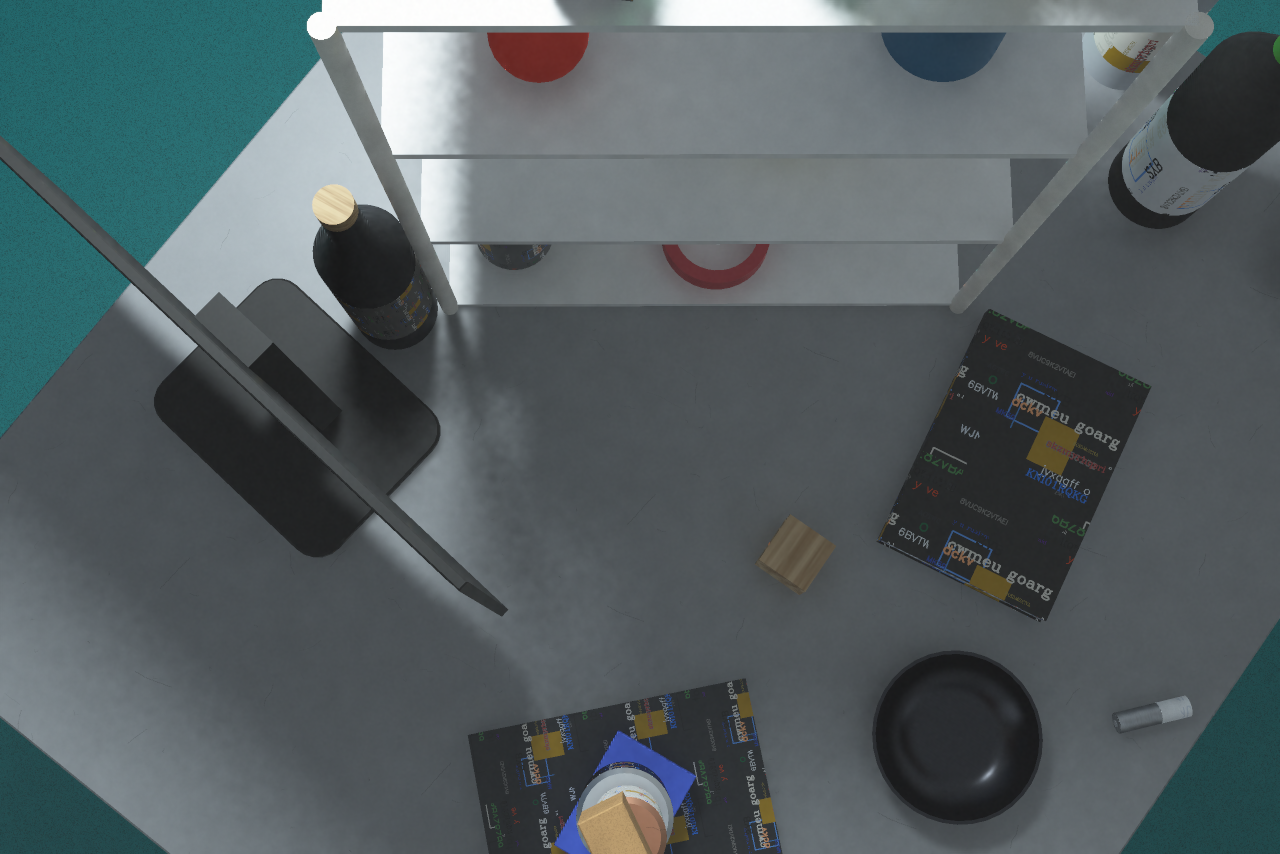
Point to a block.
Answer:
(795,555)

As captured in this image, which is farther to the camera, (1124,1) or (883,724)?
(883,724)

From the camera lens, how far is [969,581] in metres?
1.321

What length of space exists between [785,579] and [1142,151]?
18.99 inches

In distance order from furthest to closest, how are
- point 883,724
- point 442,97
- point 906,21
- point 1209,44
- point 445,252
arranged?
point 1209,44
point 445,252
point 883,724
point 442,97
point 906,21

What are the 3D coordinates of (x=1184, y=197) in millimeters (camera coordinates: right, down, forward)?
(471, -199, 1312)

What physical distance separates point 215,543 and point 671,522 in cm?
40.4

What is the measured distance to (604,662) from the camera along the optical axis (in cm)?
132.6

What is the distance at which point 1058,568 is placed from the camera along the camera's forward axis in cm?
132.4

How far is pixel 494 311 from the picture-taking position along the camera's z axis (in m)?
1.379

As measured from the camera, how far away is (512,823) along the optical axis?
1.290 m

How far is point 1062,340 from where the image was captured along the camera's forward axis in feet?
4.527

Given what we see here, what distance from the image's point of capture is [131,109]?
223.7 cm

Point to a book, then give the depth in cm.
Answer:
(1014, 465), 133.9 cm

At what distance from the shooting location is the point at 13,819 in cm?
206.2

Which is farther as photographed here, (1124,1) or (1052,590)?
(1052,590)

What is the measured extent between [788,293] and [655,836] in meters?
0.550

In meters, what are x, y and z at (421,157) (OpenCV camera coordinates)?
(-0.143, -0.177, 0.994)

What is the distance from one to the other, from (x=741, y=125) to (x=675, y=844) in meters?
0.627
